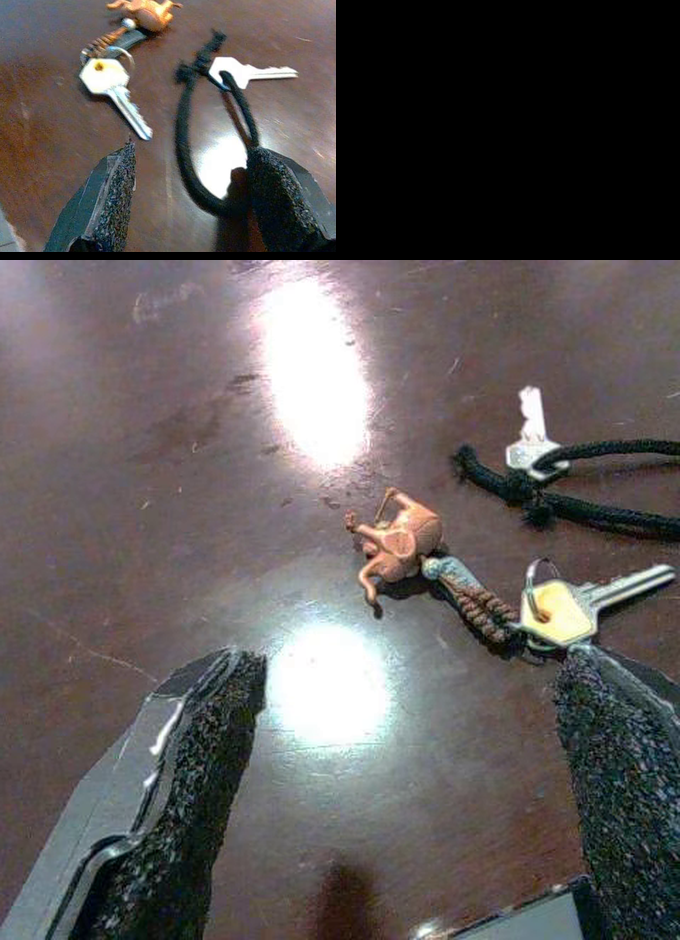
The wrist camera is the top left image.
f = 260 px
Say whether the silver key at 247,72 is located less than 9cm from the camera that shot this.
No.
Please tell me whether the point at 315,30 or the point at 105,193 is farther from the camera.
point at 315,30
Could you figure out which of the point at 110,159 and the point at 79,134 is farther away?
point at 79,134
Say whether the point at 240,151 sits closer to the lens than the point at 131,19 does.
Yes.
